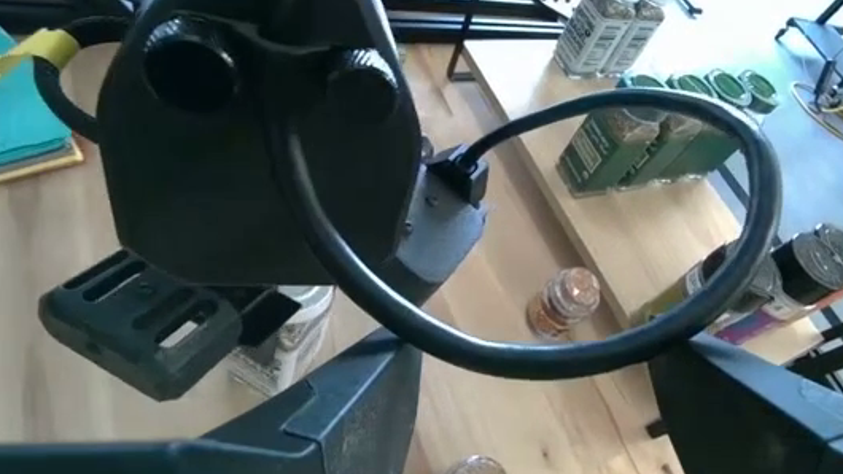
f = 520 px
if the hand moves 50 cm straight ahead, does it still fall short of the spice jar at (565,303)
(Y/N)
N
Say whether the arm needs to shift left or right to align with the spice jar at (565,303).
right
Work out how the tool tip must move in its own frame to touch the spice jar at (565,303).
right: 4.5 cm; down: 11.4 cm; forward: 24.0 cm
